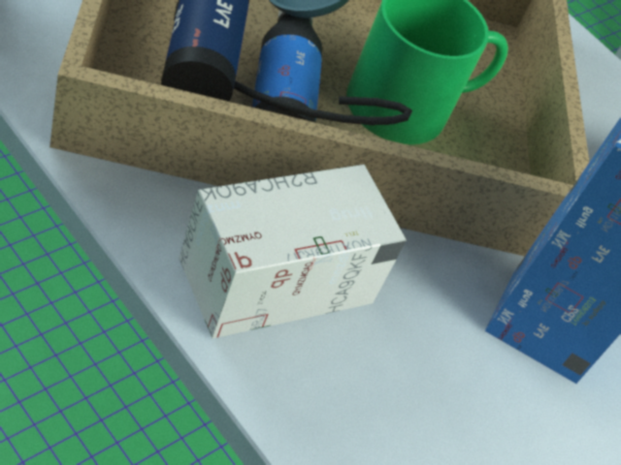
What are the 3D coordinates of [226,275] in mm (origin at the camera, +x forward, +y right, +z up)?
(677, -53, -27)

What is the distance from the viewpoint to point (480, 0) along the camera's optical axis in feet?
3.311

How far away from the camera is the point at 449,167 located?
0.777 m

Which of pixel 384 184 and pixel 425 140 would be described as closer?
pixel 384 184

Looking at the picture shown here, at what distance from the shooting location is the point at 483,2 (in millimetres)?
1011

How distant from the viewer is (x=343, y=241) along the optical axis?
27.64 inches

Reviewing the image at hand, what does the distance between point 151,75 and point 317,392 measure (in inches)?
12.01

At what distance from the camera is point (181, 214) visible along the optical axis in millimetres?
781

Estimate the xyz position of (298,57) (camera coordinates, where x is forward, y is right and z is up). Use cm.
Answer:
(84.0, -1.0, 13.8)

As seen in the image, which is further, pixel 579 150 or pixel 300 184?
pixel 579 150

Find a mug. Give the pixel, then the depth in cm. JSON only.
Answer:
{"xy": [420, 69], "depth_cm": 82.2}

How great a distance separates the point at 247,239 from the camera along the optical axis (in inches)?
26.85

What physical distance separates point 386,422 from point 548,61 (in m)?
0.378

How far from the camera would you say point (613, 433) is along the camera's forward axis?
2.493ft

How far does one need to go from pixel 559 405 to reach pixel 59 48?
1.558ft

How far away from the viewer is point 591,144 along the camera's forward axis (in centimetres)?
95.4

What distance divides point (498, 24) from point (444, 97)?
0.210 m

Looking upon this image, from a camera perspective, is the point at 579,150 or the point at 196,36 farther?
the point at 579,150
